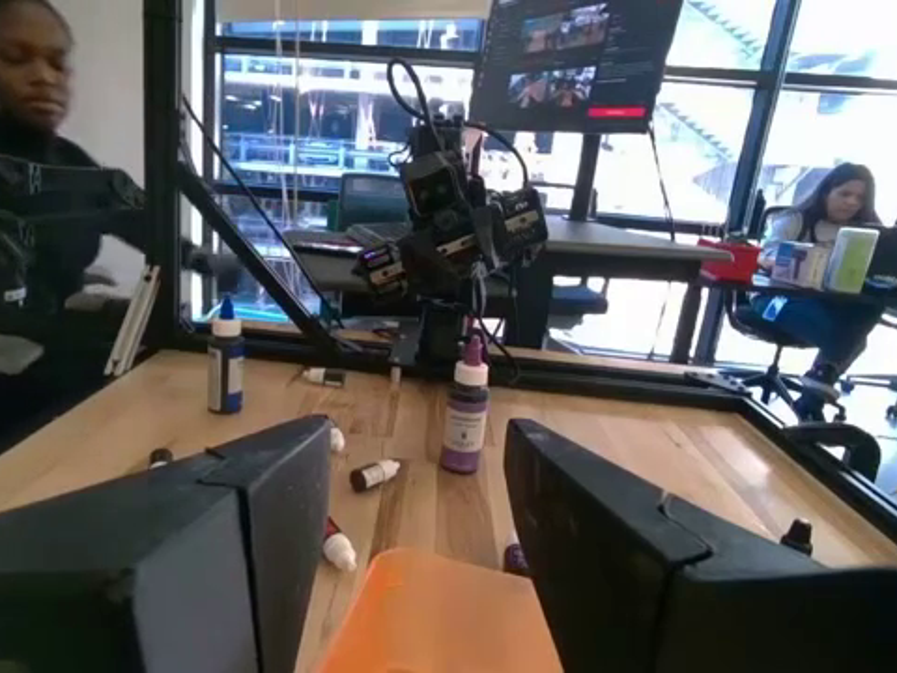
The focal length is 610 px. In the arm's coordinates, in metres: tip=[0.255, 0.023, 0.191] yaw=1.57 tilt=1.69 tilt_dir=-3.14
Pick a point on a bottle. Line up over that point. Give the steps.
Bottle: at (466, 414)
Spot straight below the gripper: below the image
Gap right in the image ≈ 0.082 m
Gap up in the image ≈ 0.386 m
Image right, in the arm's axes = (cos(yaw), sin(yaw)) = (cos(1.57), sin(1.57)) = (0.001, 1.000)
Image up, in the arm's axes = (-sin(yaw), cos(yaw)) = (-1.000, 0.001)
Move = gap right × image right + gap up × image up = 0.082 × (0.001, 1.000) + 0.386 × (-1.000, 0.001) = (-0.386, 0.082) m
Goal = tip + move = (0.255, 0.023) + (-0.386, 0.082) = (-0.131, 0.105) m
Length of the move = √((-0.386)² + 0.082²) = 0.395 m
Already lined up (within 0.02 m)? 0.395 ≥ 0.02, so no
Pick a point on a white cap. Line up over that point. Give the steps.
White cap: at (339, 548)
Spot straight below the gripper: below the image
Gap right in the image ≈ -0.017 m
Gap up in the image ≈ 0.248 m
Image right, in the arm's axes = (cos(yaw), sin(yaw)) = (cos(1.57), sin(1.57)) = (0.001, 1.000)
Image up, in the arm's axes = (-sin(yaw), cos(yaw)) = (-1.000, 0.001)
Move = gap right × image right + gap up × image up = -0.017 × (0.001, 1.000) + 0.248 × (-1.000, 0.001) = (-0.248, -0.017) m
Goal = tip + move = (0.255, 0.023) + (-0.248, -0.017) = (0.007, 0.006) m
Length of the move = √((-0.248)² + (-0.017)²) = 0.249 m
Already lined up (within 0.02 m)? 0.249 ≥ 0.02, so no
